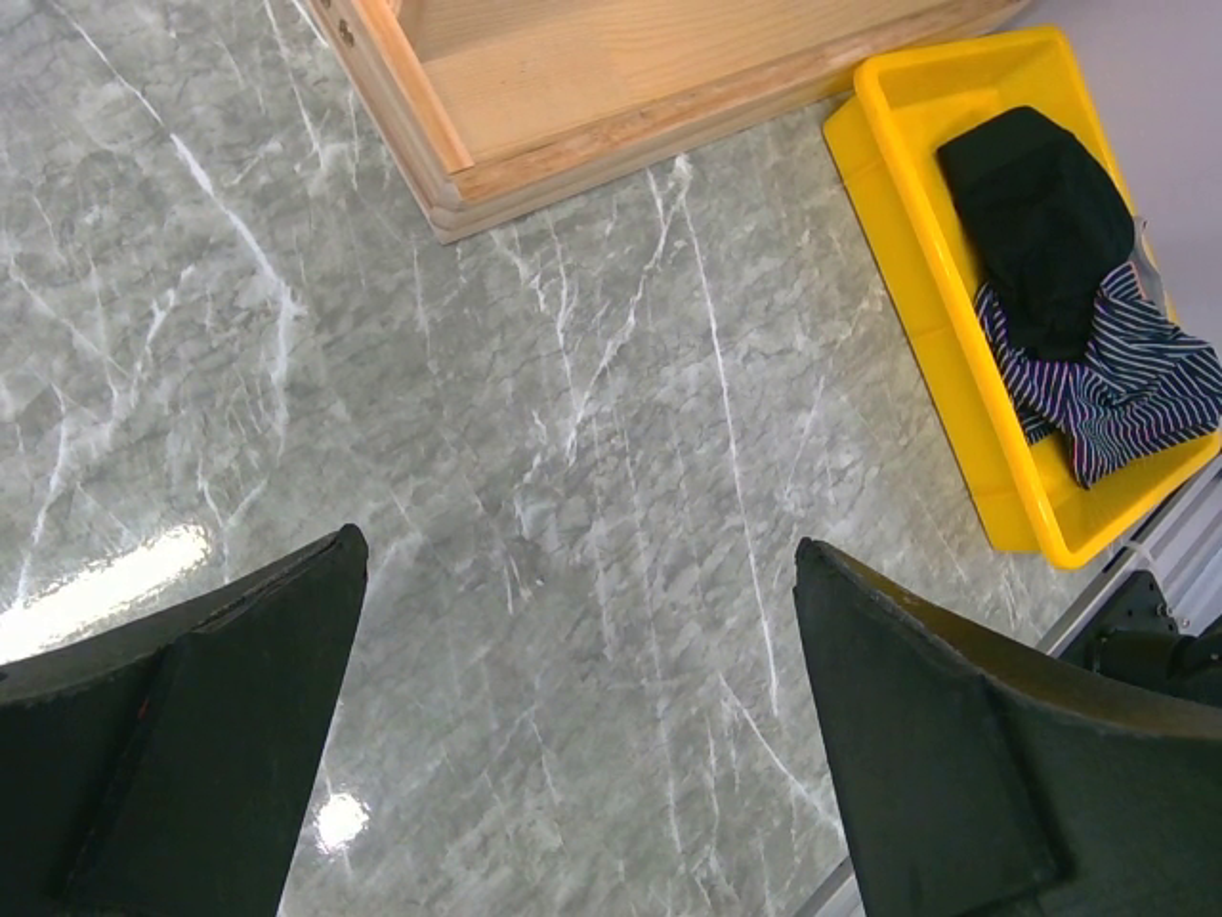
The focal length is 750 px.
Centring the cloth at (1045,218) horizontally in the photo means moving it to the left.
In order to be centred horizontally, the yellow bin at (919,96) would have to be shifted to the left.
